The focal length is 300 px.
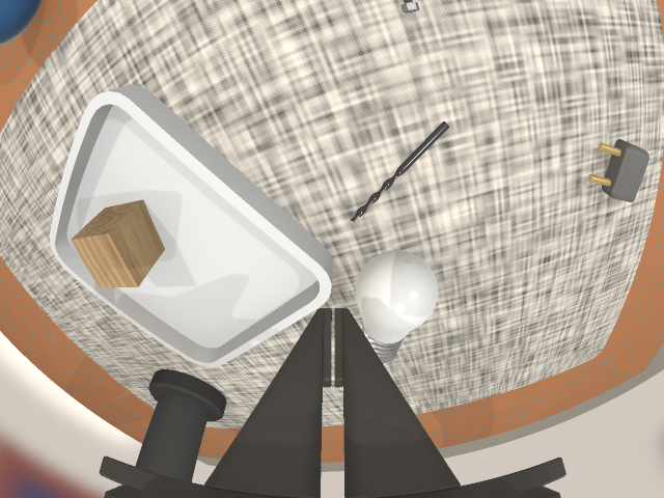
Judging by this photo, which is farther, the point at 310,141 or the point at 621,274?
the point at 621,274

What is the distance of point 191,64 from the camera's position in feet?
0.361

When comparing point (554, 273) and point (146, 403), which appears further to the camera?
point (146, 403)

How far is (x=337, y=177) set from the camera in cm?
14.2

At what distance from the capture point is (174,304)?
19.9 cm

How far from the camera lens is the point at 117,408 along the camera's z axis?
39.8 cm

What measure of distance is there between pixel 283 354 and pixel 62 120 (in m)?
0.230

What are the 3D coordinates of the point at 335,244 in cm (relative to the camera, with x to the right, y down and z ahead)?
(0.2, -0.3, 16.5)

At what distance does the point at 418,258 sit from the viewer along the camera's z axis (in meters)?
0.146

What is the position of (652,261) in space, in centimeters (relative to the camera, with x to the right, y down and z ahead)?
(28.0, 1.1, 16.0)

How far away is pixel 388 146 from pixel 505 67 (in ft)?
0.224

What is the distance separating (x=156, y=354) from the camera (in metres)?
0.252

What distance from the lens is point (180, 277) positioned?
0.183 m

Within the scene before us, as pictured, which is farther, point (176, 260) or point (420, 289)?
point (176, 260)

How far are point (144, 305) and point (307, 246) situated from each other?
0.494 feet

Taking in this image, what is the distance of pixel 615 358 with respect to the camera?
24.9 centimetres

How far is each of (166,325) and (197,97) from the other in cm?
17.6
